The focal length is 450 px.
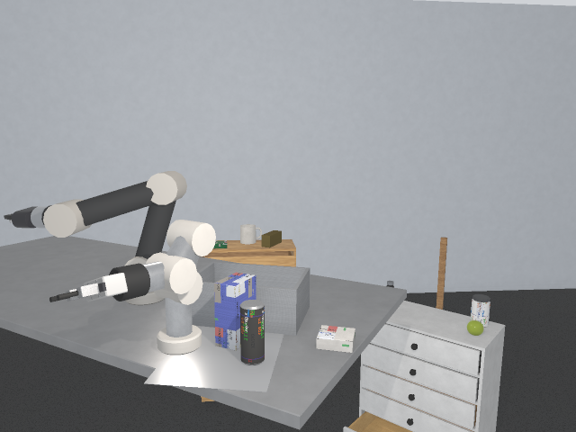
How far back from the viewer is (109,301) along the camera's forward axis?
1357mm

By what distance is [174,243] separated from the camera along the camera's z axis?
1.020 meters

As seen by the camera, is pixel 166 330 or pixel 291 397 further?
pixel 166 330

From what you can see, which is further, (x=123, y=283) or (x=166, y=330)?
(x=166, y=330)

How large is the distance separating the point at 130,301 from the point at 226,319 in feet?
1.418

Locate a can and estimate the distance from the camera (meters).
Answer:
(252, 332), 0.960 meters

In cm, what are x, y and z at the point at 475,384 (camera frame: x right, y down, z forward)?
(73.1, 65.7, 174.7)

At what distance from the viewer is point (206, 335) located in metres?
1.127

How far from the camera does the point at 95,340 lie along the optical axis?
109.6cm

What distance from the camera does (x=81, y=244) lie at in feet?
6.879

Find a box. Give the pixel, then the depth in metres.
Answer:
(229, 307), 1.033 metres

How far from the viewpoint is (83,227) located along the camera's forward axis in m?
1.240

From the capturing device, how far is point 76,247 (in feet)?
6.706

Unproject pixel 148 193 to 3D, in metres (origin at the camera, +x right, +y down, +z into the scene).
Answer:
(-0.395, -0.063, 1.274)

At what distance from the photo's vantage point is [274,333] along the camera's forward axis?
114.0cm

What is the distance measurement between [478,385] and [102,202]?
1.546 m

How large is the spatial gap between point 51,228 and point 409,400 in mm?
1575

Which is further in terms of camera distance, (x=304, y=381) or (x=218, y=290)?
(x=218, y=290)

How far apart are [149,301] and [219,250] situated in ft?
3.436
